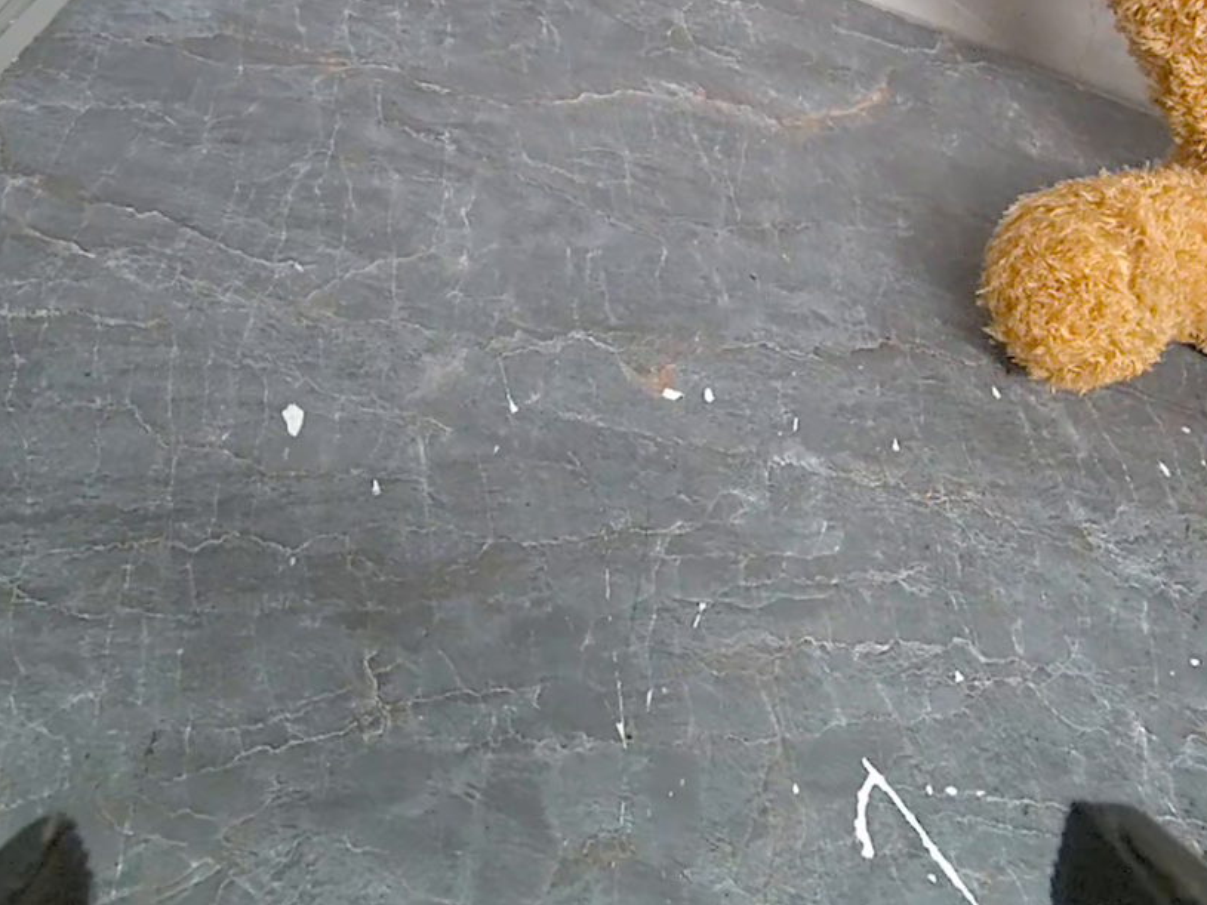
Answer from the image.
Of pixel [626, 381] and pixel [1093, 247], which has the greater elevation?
pixel [1093, 247]
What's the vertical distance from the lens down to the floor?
around 27.8cm
